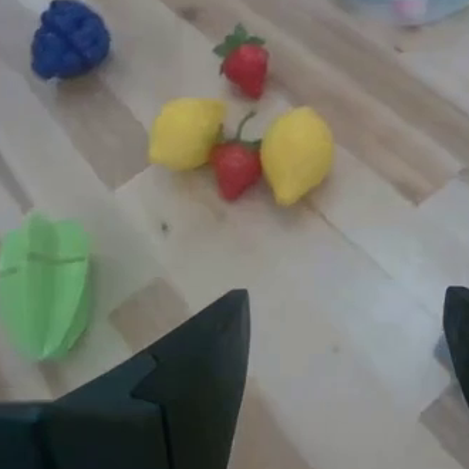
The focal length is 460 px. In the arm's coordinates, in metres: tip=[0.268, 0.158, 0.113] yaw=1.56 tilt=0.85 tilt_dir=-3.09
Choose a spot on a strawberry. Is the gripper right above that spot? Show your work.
Strawberry: pixel (243, 66)
Where the gripper would land: (346, 393)
Gap right in the image ≈ -0.061 m
Gap up in the image ≈ 0.213 m
Image right, in the arm's axes = (cos(yaw), sin(yaw)) = (cos(1.56), sin(1.56)) = (0.011, 1.000)
Image up, in the arm's axes = (-sin(yaw), cos(yaw)) = (-1.000, 0.011)
Move = gap right · image right + gap up · image up = -0.061 · (0.011, 1.000) + 0.213 · (-1.000, 0.011) = (-0.214, -0.059) m
New position = tip + move = (0.268, 0.158) + (-0.214, -0.059) = (0.054, 0.099) m
Distance to move = √((-0.214)² + (-0.059)²) = 0.222 m
Lined up (within 0.02 m)? 0.222 ≥ 0.02, so no
